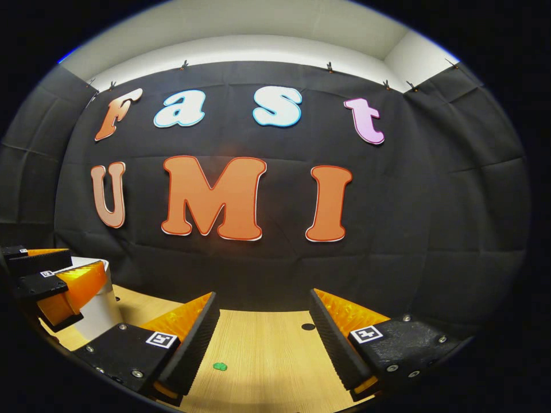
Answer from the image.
Which sits further from the lens, the surface at (259, 255) or the surface at (333, 304)? Answer in a sentence. -> The surface at (259, 255) is further away.
Depth estimate for the surface at (352, 218), please. I need it in metres. Answer in a sentence. -> I'd estimate 0.650 meters.
Camera-to-surface at (239, 302) range in metres? Answer in a sentence. -> It's 0.641 meters away.
Depth reading at the surface at (337, 248) in metres? Tell me briefly. -> 0.647 meters.
From where this photo was taken, how far away is the surface at (273, 284) in metres? Tell me briefly. -> 0.638 meters.
Is distance camera to the surface at (330, 160) smaller than 0.36 meters? -> No.
Now find how far the surface at (330, 160) is from the surface at (273, 284). I need it in metres. Tell me briefly. -> approx 0.565 meters
What's the spatial distance between the surface at (352, 218) and the surface at (239, 302) in metres? Tell me briefly. -> Somewhere around 0.581 meters.
